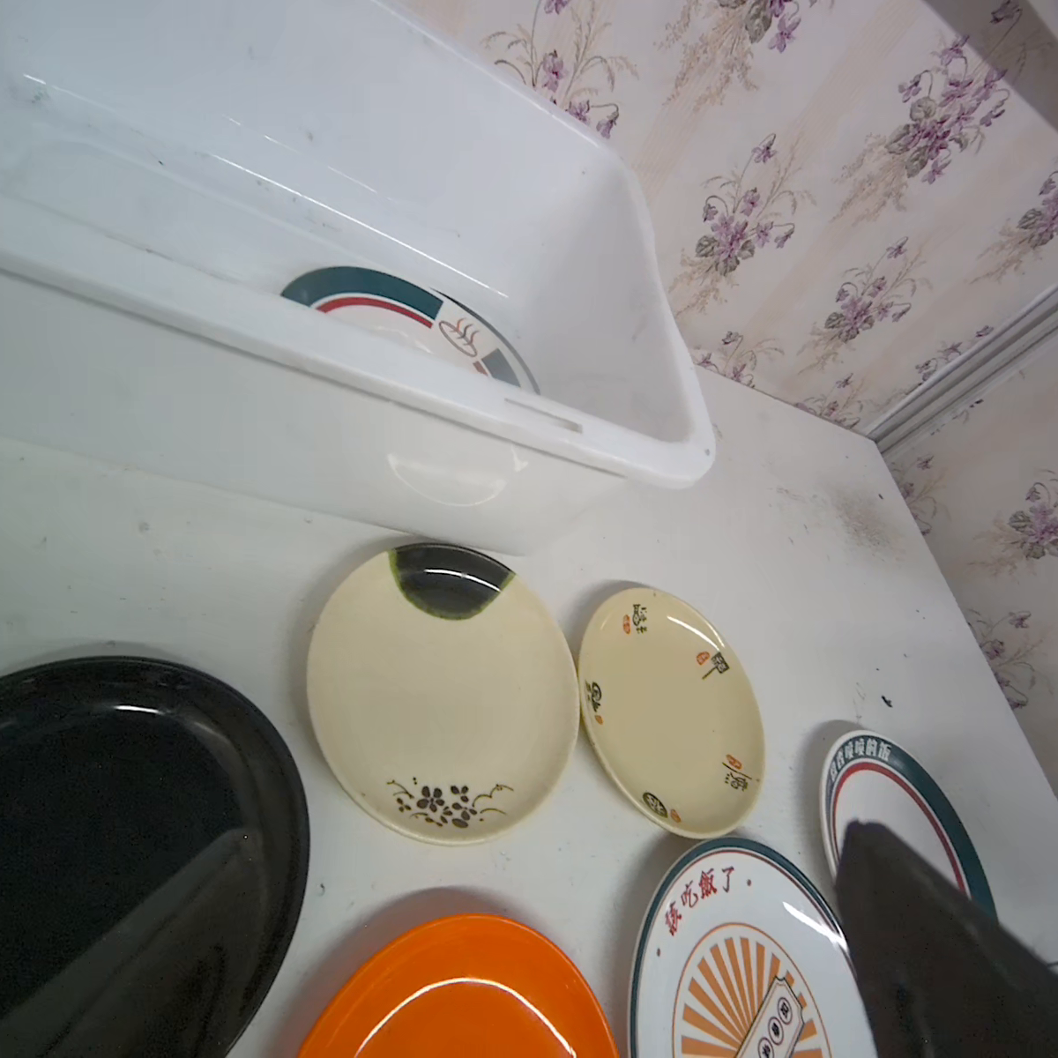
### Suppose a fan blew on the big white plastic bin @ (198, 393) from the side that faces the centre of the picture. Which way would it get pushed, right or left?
left

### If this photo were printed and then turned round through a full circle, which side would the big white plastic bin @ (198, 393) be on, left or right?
left

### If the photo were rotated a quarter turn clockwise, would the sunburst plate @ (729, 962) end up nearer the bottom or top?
bottom

